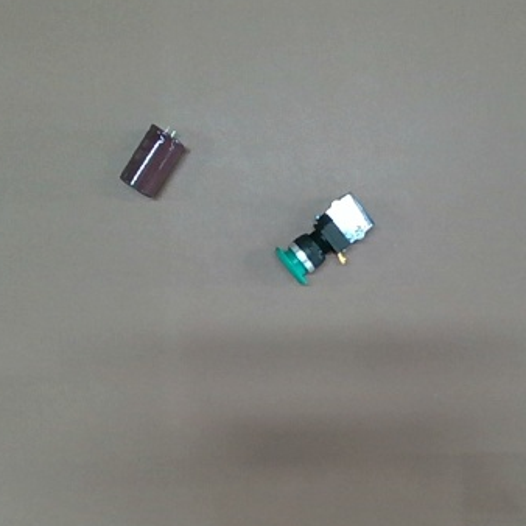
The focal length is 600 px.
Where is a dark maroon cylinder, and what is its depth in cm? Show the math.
Pixel: (162, 150)
Opposite edges: (136, 188), (173, 130)
Apparent size = √((173 − 136)² + (188 − 130)²) = 69 px
Physical size ≈ 5.4 cm
Depth = focal length × physical size ÷ apparent size = 600 × 5.4 ÷ 69 = 47.0 cm
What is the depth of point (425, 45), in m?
0.48
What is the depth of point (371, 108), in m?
0.49
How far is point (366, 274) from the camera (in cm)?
51.3
